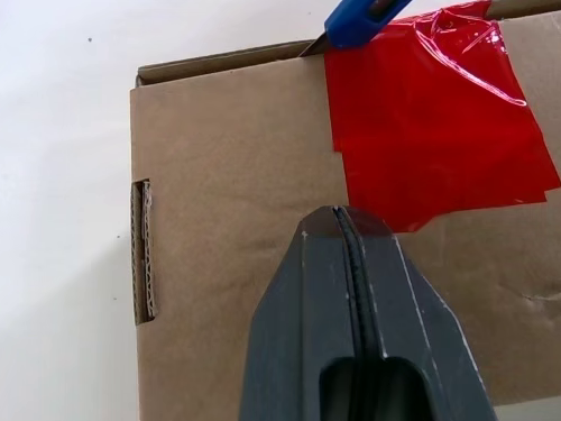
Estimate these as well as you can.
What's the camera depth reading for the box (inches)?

4.4

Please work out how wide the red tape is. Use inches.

2.0

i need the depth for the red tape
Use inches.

4.3

